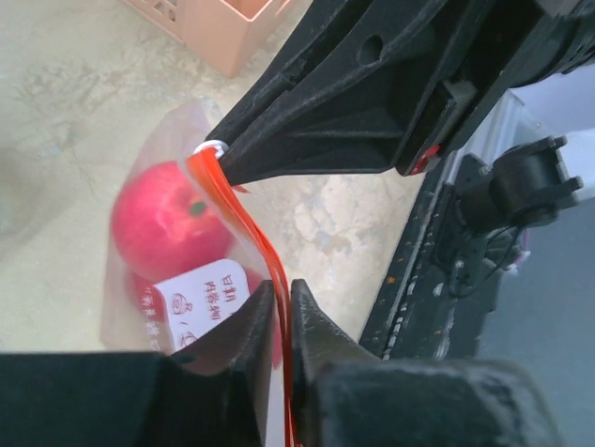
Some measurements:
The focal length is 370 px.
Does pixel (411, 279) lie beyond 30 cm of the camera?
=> yes
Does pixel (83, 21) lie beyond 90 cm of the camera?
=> no
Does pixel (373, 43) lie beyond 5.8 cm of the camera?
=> yes
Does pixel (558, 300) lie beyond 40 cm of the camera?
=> yes
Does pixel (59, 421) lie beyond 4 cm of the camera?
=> no
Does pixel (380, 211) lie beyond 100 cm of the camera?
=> no
